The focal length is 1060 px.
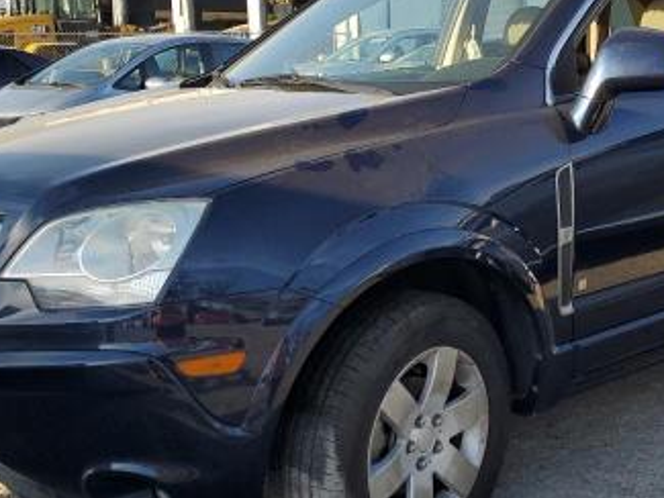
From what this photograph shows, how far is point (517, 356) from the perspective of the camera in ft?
9.82

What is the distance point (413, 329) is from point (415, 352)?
0.20 ft

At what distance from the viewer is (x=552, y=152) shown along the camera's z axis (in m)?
2.96

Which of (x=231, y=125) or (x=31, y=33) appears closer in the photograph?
(x=231, y=125)

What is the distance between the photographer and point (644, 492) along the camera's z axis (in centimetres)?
328

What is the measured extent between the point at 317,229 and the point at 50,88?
884 centimetres

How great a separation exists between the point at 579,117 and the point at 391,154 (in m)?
0.67

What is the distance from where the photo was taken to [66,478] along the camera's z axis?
2.50 meters

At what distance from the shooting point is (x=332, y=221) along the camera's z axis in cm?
251

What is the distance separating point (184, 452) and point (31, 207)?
67 cm

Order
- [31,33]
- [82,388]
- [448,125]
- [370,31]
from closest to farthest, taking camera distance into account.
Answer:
[82,388], [448,125], [370,31], [31,33]

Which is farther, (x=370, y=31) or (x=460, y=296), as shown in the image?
(x=370, y=31)

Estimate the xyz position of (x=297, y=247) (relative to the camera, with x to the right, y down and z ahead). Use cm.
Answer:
(-8, 0, 245)

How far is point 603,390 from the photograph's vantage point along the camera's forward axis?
13.8 feet

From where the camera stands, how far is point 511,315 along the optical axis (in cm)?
295

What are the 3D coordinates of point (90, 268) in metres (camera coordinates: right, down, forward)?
(-0.54, 0.04, 2.44)

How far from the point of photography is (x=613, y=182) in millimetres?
3096

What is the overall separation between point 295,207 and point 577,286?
988 millimetres

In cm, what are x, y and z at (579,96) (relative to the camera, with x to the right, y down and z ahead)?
(72, -44, 305)

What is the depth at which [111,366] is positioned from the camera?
2.37m

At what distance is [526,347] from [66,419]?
1.27 metres

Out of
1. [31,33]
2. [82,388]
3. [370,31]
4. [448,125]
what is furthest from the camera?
[31,33]

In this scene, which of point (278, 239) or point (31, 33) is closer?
point (278, 239)
